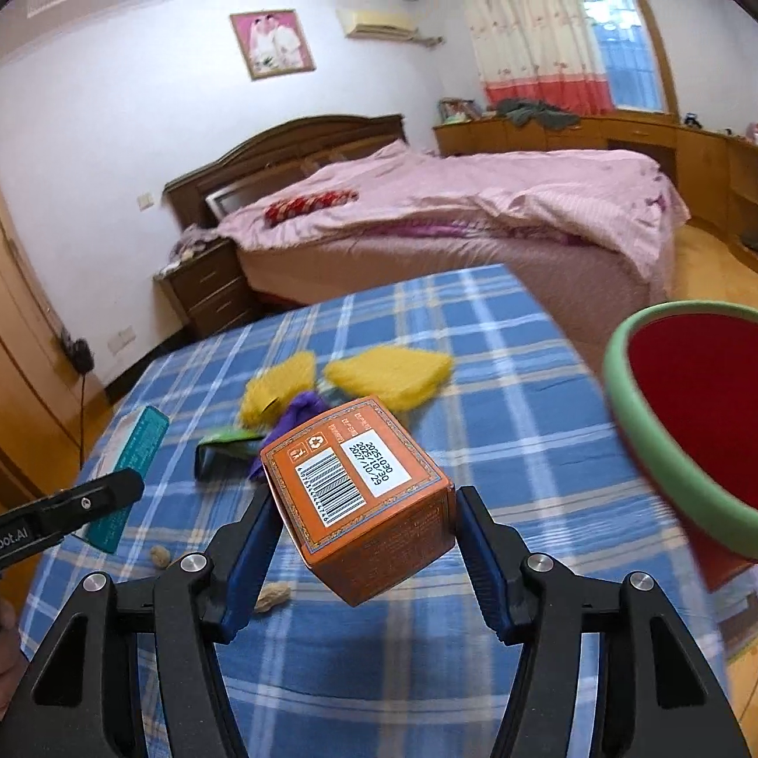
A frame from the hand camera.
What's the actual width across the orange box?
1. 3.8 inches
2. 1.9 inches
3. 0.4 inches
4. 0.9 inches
2
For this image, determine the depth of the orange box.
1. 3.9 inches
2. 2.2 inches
1
